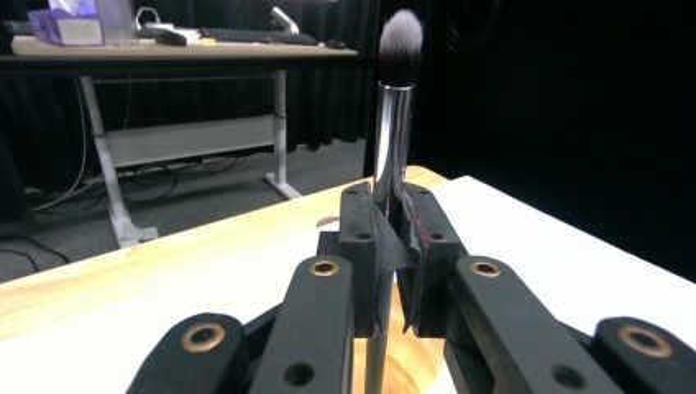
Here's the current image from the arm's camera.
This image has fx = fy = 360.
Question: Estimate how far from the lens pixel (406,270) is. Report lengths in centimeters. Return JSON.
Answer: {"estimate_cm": 8.6}

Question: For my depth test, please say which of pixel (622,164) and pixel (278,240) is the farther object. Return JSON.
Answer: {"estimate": "pixel (622,164)"}

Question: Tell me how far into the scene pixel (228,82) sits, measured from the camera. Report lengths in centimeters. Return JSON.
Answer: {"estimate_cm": 156.3}

